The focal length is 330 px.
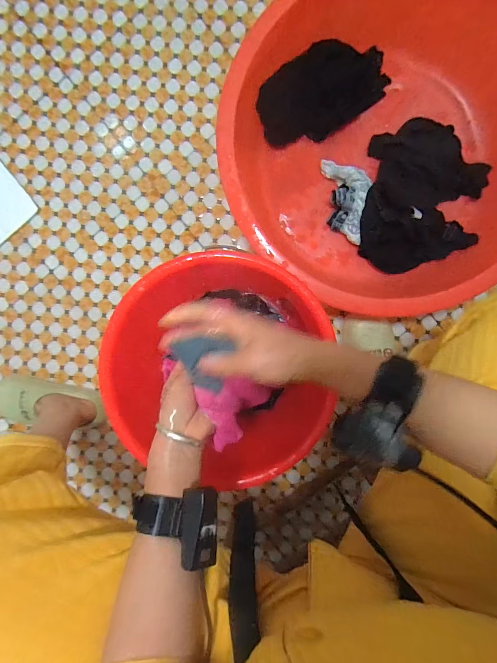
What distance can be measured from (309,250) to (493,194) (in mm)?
370

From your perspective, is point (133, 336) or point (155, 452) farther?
point (133, 336)

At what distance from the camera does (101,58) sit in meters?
0.73

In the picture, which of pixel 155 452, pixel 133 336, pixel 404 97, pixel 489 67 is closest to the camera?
pixel 155 452

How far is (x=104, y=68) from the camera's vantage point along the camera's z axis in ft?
2.40

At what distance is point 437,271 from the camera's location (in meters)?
0.67

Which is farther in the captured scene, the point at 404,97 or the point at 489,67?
the point at 404,97

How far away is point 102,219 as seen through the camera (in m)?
0.73

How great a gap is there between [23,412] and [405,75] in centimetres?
106.0

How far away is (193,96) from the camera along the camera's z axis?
2.368ft

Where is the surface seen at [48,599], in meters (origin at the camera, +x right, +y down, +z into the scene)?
(-0.191, 0.257, 0.318)

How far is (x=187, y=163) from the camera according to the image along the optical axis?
72.2cm

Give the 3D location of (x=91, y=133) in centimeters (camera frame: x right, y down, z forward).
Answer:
(-34.3, -43.2, 72.6)

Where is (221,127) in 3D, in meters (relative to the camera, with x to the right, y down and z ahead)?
(-0.047, -0.353, 0.574)

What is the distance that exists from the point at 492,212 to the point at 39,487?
0.86 meters

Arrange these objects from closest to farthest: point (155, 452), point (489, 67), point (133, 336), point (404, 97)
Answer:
point (155, 452) < point (133, 336) < point (489, 67) < point (404, 97)

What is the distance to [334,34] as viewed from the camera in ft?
2.21

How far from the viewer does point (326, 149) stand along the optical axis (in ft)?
2.33

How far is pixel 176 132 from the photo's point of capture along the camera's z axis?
723 millimetres

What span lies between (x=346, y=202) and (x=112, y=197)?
1.642ft

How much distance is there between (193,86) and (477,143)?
603 millimetres

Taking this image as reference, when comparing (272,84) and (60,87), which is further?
(60,87)

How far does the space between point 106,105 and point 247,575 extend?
0.90 m
